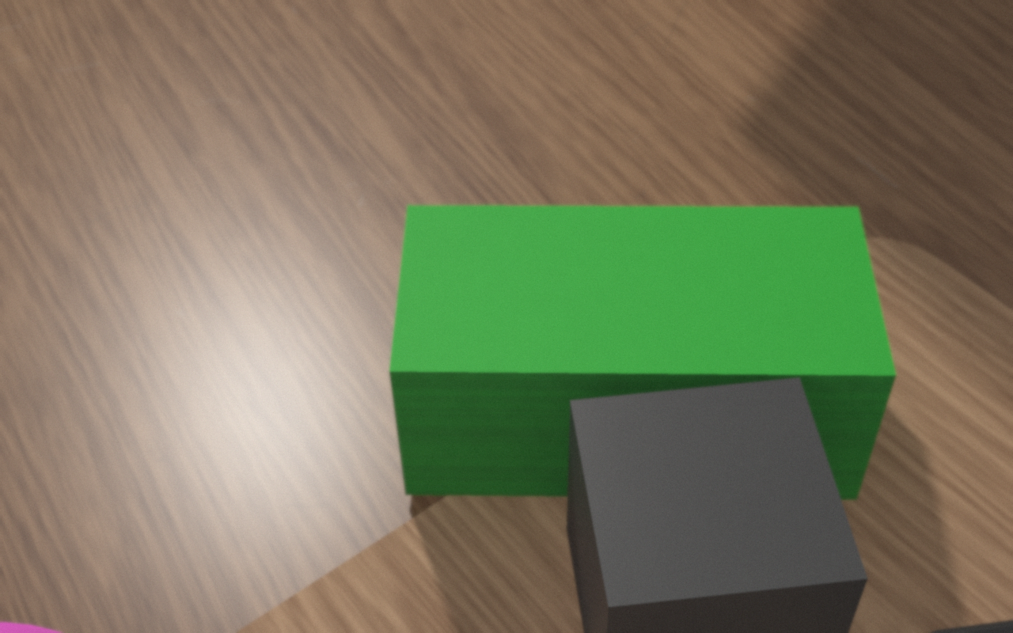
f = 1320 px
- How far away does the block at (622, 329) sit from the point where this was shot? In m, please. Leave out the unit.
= 0.240
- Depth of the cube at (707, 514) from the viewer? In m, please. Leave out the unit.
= 0.210
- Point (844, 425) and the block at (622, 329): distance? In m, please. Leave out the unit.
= 0.045
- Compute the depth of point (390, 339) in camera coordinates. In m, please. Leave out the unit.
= 0.294
